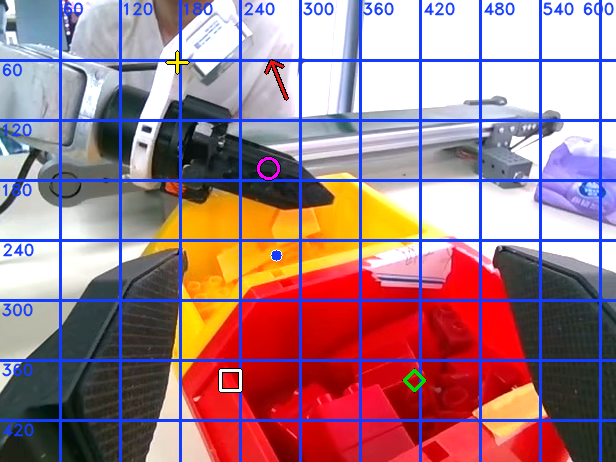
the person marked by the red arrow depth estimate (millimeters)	885
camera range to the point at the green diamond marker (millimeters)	202
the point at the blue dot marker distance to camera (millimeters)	310
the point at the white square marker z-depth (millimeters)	191
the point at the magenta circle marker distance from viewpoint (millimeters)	276
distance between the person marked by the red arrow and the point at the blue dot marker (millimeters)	673
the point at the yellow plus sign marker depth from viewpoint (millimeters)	257
